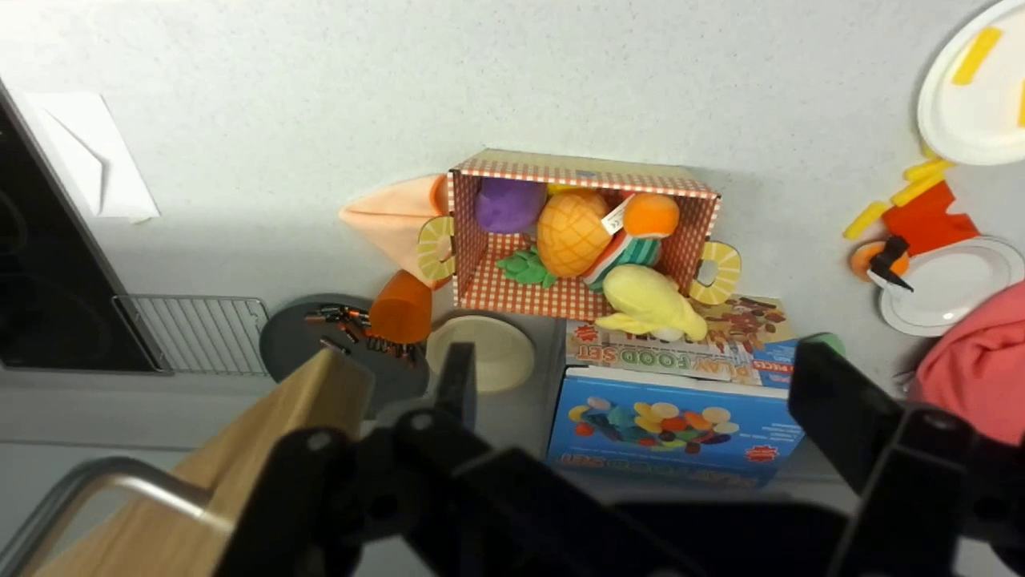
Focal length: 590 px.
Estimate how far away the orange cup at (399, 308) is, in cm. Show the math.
Real size ≈ 8.0 cm
Endpoints: (379, 295), (430, 329)
Size in the image = sqrt((430 - 379)^2 + (329 - 295)^2) = 61 px
Distance from the camera = focal length * real size / size in the image = 590 * 8.0 / 61 = 77.4 cm
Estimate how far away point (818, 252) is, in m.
0.726
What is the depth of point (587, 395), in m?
0.664
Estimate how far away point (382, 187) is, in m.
0.721
